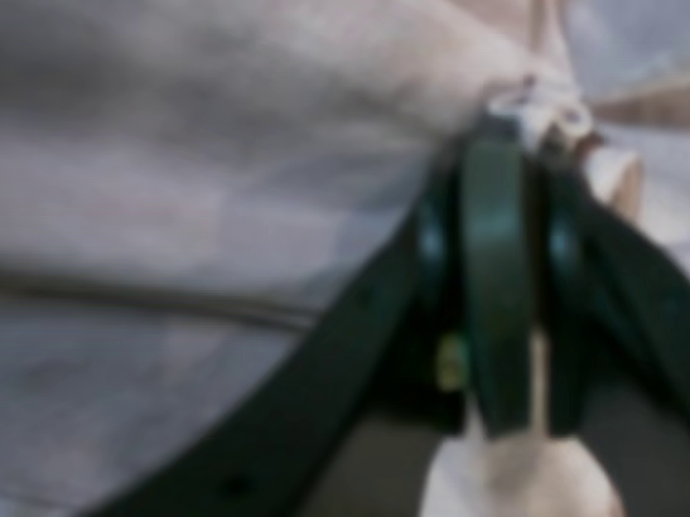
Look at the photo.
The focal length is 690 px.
Prompt: Of the point at x=331, y=352 and the point at x=227, y=353, which sits deeper in the scene?
Response: The point at x=227, y=353

Prompt: Camera-to-point at x=275, y=342 range (cm)?
Response: ~12.2 cm

Prompt: What's the camera's distance to the point at x=461, y=98 (cm)?
Response: ~10.9 cm

Prompt: Check which of the point at x=478, y=231 and the point at x=290, y=236 is farther from the camera.
Response: The point at x=290, y=236

Prompt: What's the distance to the point at x=689, y=405 from the camera position (cm)?
Response: ~6.0 cm

Prompt: What distance is there between the point at x=689, y=405 and the point at x=461, y=98 (cm)?
Response: ~6.4 cm

